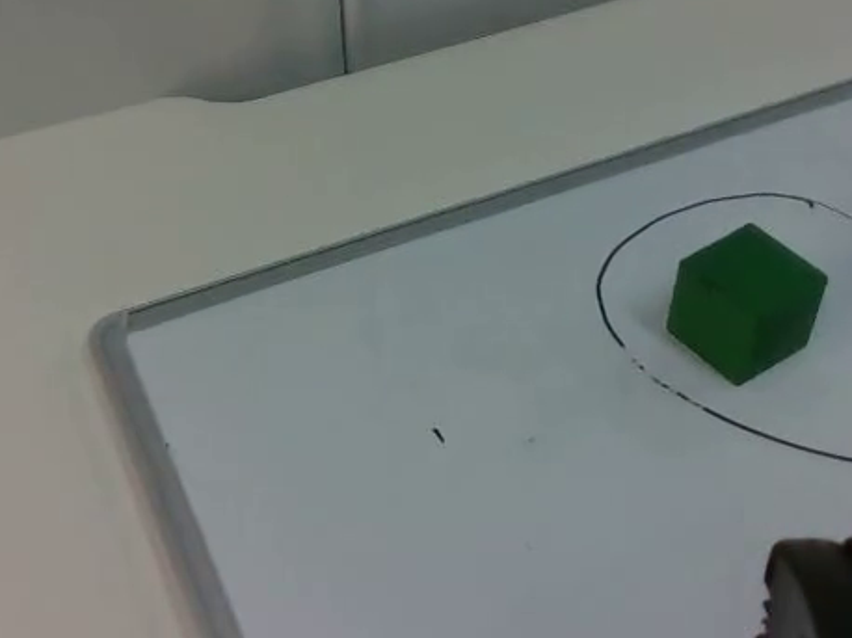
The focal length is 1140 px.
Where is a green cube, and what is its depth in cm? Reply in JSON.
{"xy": [748, 294], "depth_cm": 53.7}
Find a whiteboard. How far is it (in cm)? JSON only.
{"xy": [464, 503], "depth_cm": 51.7}
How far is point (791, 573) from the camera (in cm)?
11.0
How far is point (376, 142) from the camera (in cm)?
72.5
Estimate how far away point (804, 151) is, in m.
0.700
